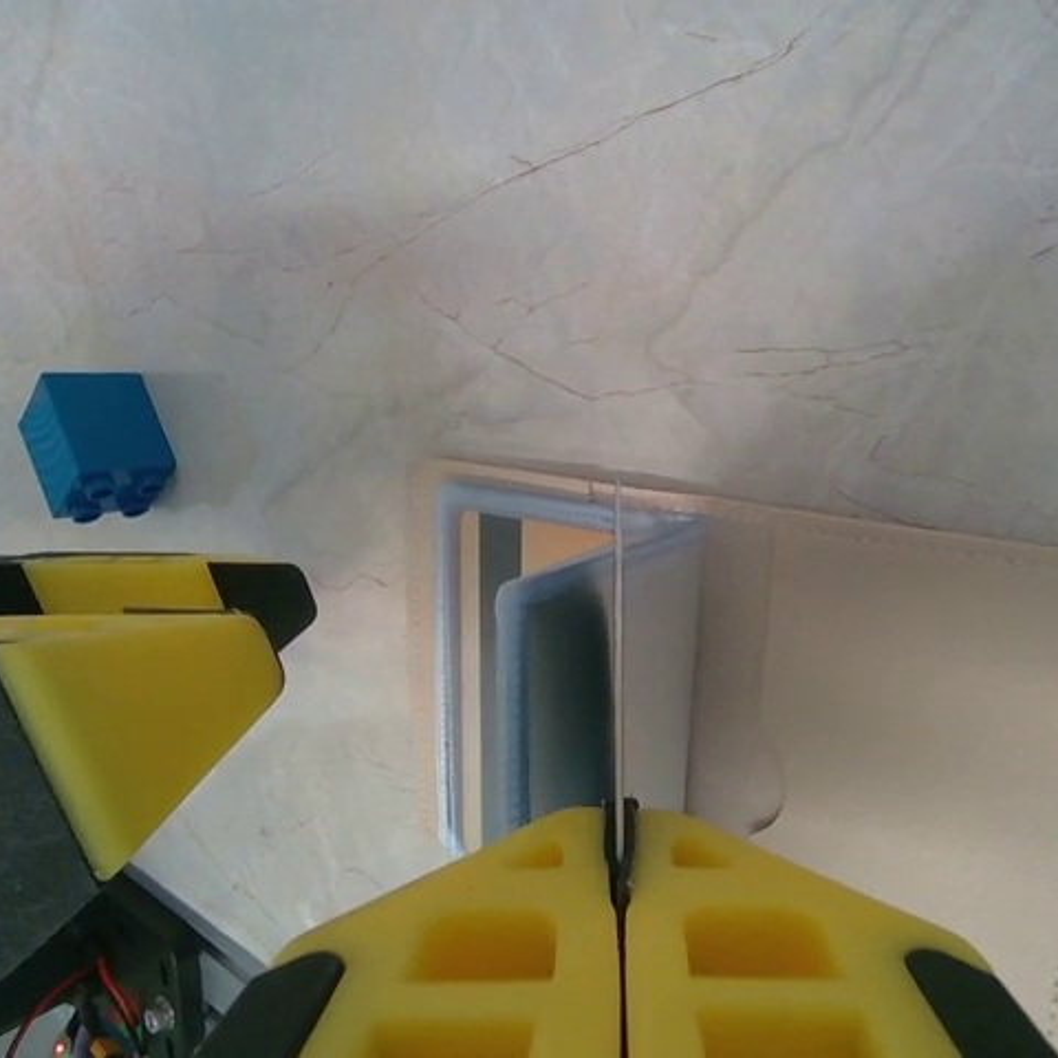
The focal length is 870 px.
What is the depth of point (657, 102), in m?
0.164
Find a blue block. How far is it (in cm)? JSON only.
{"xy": [93, 439], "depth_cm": 28.1}
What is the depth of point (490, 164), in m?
0.192
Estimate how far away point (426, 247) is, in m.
0.208
